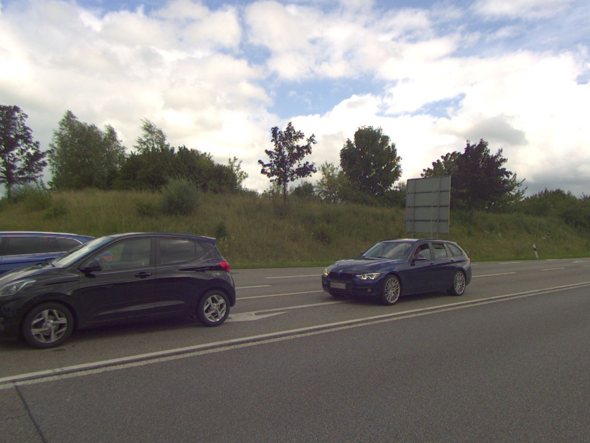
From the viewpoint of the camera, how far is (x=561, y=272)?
58.4ft

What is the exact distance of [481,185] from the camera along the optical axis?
3952 centimetres

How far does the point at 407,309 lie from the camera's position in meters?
8.40

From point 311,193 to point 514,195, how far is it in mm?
38832

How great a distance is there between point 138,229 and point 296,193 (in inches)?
710

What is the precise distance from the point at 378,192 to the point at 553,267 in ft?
79.6

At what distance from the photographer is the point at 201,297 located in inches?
265

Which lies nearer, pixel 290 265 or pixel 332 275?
pixel 332 275

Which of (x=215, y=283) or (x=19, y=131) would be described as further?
(x=19, y=131)

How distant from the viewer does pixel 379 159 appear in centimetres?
4193

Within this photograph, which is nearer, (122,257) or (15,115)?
(122,257)

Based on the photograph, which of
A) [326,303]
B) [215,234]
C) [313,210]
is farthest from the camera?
[313,210]

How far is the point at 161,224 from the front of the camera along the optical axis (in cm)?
2436

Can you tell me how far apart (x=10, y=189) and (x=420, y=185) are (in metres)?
30.9

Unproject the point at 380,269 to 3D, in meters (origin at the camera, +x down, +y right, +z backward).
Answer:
(1.03, 1.85, -9.33)

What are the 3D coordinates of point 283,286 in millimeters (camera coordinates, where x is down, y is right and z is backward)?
(1711, -313, -11512)

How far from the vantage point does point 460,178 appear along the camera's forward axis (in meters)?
40.1

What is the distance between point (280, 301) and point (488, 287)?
6754 mm

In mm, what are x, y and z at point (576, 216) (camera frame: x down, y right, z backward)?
(-578, 36309, -56511)

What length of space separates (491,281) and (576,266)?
10.9 m

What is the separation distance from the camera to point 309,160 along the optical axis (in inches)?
1157

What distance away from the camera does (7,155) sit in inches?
1277

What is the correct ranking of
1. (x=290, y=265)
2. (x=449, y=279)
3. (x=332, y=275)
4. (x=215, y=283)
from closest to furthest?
(x=215, y=283) < (x=332, y=275) < (x=449, y=279) < (x=290, y=265)
